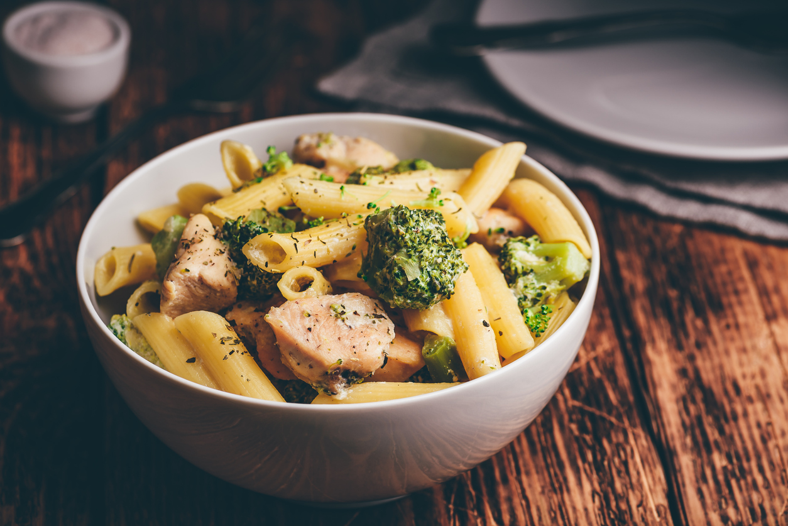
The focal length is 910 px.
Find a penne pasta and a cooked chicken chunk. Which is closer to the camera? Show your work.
Penne pasta: pixel (379, 197), depth ≈ 27.7 cm
Cooked chicken chunk: pixel (332, 338), depth ≈ 24.5 cm
Depths: 24.5 < 27.7
Closer: cooked chicken chunk
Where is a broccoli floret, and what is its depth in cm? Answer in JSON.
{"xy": [410, 257], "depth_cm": 24.4}
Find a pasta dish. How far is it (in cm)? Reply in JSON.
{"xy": [347, 271], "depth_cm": 26.6}
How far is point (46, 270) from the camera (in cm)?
35.7
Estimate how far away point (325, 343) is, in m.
0.243
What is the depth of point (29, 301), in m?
0.342
